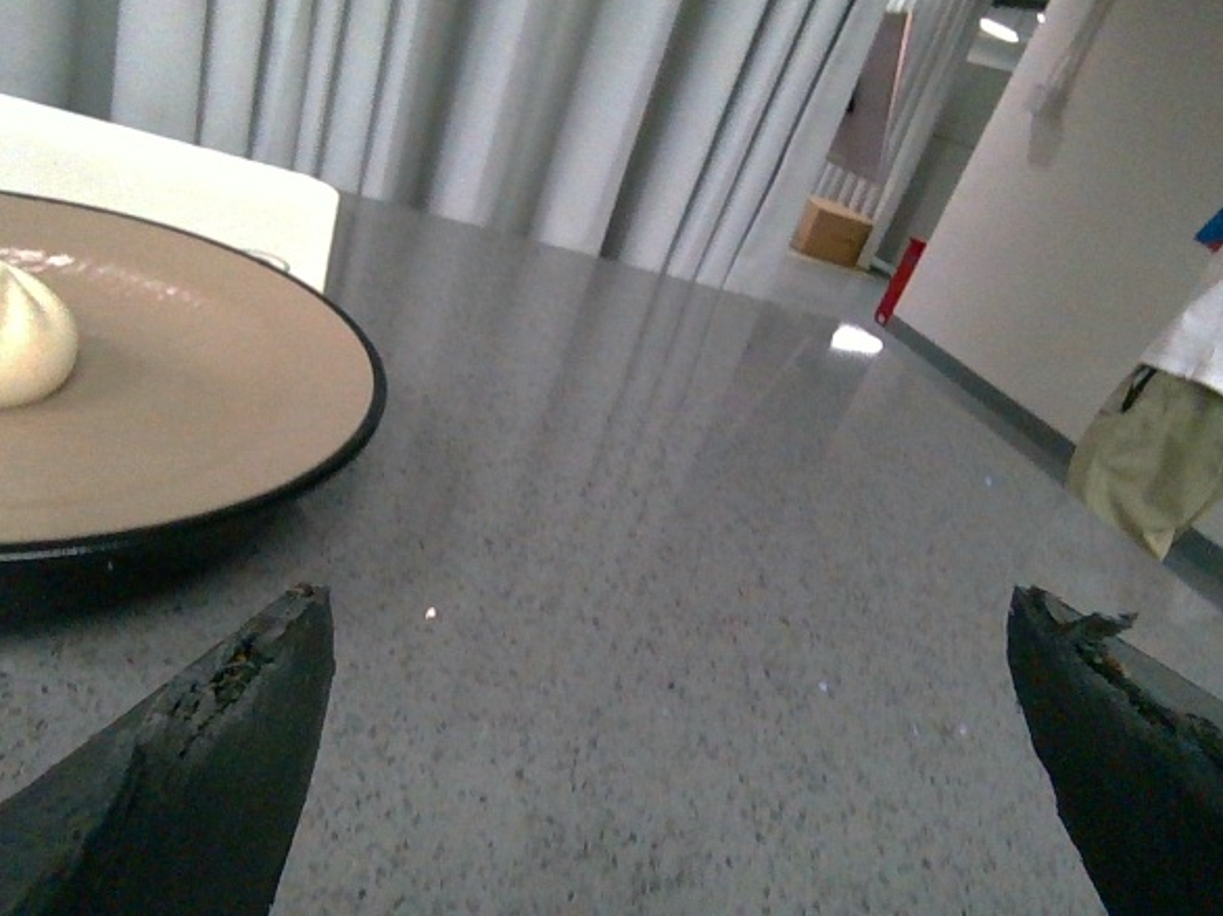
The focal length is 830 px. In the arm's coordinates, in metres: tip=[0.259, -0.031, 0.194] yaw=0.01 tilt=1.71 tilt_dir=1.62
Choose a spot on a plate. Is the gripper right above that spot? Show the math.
Plate: pixel (224, 389)
Where the gripper would land: below the image
Offset right in the image: about -0.118 m
Offset up in the image: about 0.186 m
Image right, in the arm's axes = (cos(yaw), sin(yaw)) = (cos(0.01), sin(0.01)) = (1.000, 0.010)
Image up, in the arm's axes = (-sin(yaw), cos(yaw)) = (-0.010, 1.000)
Move = offset right * image right + offset up * image up = -0.118 * (1.000, 0.010) + 0.186 * (-0.010, 1.000) = (-0.120, 0.185) m
Target = tip + move = (0.259, -0.031) + (-0.120, 0.185) = (0.139, 0.154) m
Length of the move = sqrt((-0.120)^2 + 0.185^2) = 0.221 m
Lined up (within 0.02 m)? 0.221 >= 0.02, so no
